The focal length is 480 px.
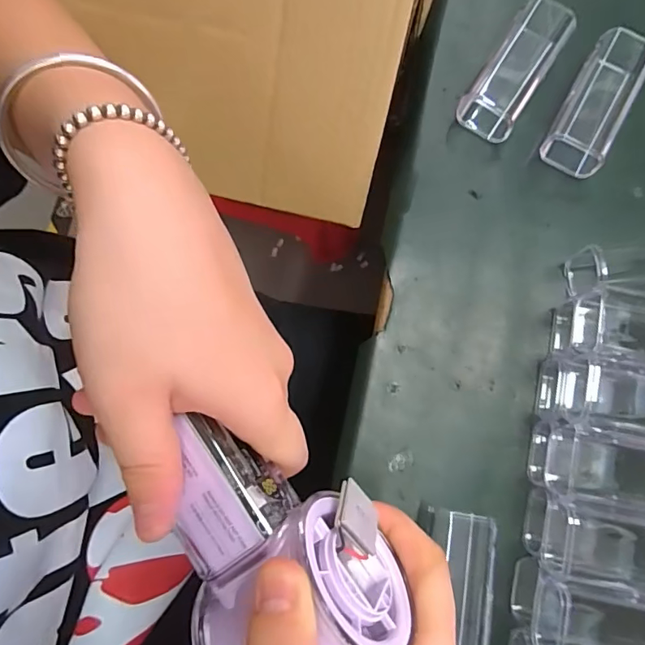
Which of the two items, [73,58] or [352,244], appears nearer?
[73,58]

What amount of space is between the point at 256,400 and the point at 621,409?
24.6 centimetres

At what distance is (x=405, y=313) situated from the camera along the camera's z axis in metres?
0.325

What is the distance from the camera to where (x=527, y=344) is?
1.052 ft

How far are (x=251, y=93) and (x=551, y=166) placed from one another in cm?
21.6

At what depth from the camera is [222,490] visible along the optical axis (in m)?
0.168

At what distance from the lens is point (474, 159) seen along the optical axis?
0.349m

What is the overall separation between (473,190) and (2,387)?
11.89 inches

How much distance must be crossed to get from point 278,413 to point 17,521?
125 millimetres

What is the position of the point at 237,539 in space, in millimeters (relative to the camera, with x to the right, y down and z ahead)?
(-29, 75, 166)

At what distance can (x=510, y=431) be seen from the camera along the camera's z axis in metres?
0.307

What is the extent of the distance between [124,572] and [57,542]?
0.327ft

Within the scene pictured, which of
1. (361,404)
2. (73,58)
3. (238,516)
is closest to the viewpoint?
(238,516)

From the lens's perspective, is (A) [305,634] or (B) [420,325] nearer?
(A) [305,634]

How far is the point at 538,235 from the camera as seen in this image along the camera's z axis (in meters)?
0.338

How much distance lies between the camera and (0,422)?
0.662ft

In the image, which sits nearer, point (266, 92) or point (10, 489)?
point (10, 489)

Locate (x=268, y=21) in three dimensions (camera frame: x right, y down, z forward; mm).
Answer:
(-34, -191, 317)

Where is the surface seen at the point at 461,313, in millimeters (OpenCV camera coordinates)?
(95, -6, 326)

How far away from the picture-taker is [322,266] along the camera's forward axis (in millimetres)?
1101

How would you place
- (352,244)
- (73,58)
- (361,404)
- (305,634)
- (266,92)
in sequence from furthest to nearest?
(352,244) → (266,92) → (361,404) → (73,58) → (305,634)

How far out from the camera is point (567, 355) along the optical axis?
1.017 feet

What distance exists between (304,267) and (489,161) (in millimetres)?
774
